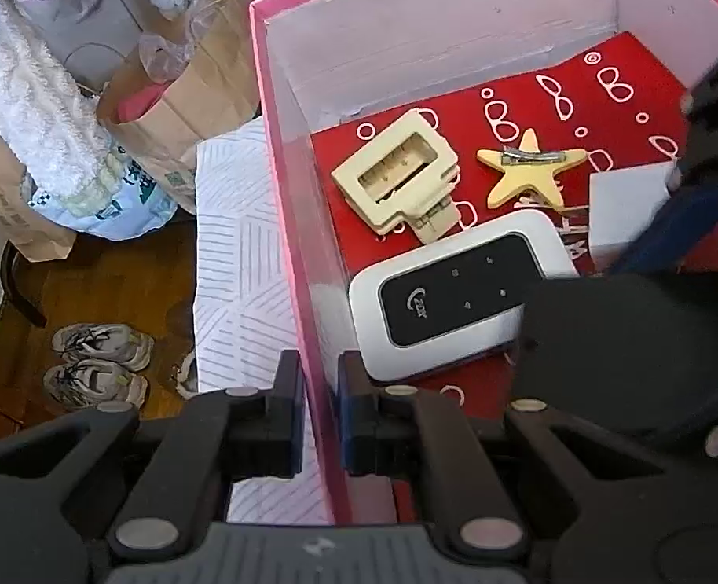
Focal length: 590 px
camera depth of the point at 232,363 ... 267 mm
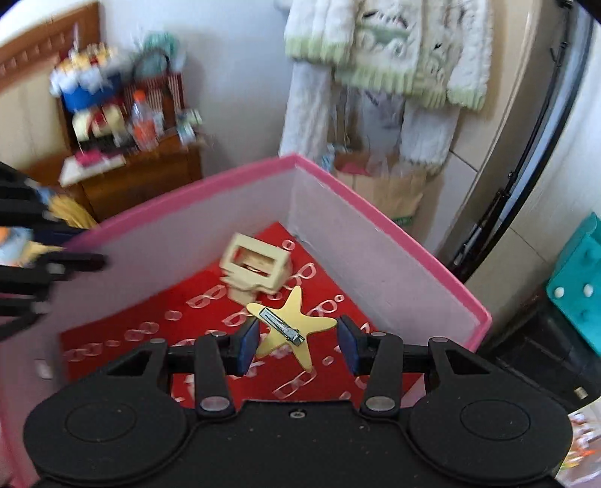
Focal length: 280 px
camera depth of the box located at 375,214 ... 196 mm
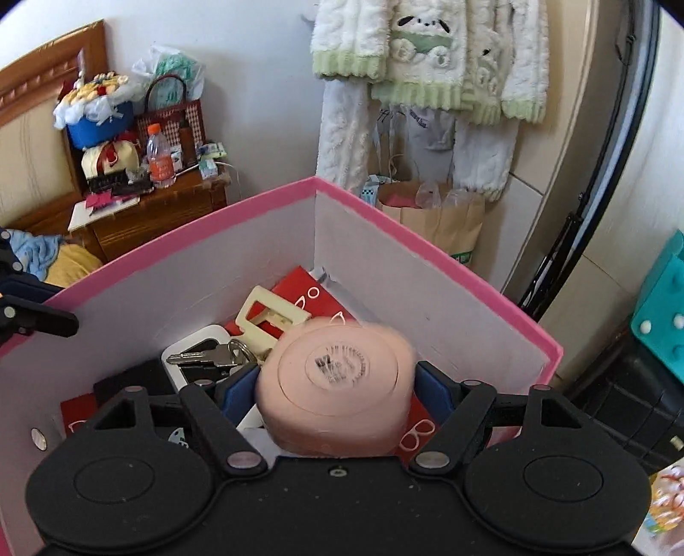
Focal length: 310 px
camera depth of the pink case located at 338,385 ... 125 mm
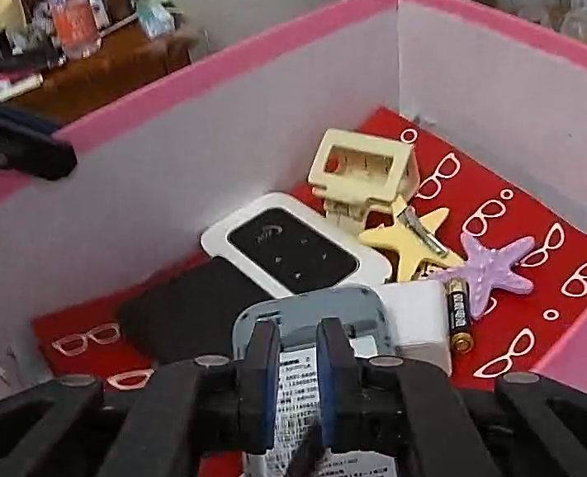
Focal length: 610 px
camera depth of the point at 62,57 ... 872 mm
